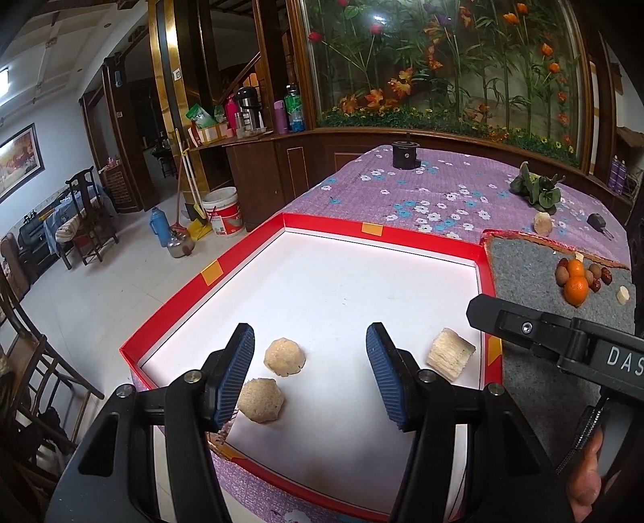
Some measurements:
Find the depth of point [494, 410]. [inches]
2.0 in.
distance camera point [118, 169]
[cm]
278.0 cm.
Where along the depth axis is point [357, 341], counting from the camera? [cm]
18.3 cm.
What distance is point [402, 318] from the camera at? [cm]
19.6 cm.
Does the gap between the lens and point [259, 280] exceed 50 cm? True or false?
False.
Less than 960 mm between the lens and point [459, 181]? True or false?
True.
